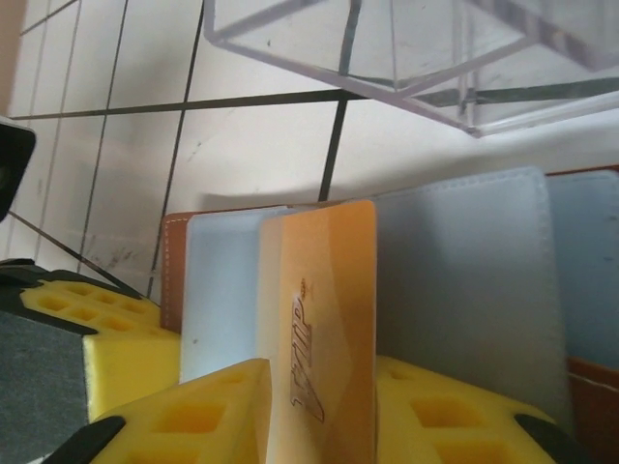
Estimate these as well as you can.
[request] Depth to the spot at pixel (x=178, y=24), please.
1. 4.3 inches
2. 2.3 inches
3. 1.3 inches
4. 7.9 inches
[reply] 4
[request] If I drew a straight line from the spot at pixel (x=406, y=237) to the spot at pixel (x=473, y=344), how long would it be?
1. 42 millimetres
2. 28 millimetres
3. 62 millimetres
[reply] 2
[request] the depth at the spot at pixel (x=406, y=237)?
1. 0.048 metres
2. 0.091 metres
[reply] 2
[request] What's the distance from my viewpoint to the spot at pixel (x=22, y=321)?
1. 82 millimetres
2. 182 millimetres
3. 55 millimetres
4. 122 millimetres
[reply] 4
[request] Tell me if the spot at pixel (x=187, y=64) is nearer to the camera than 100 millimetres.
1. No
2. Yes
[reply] 1
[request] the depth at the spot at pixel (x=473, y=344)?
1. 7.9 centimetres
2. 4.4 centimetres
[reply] 1
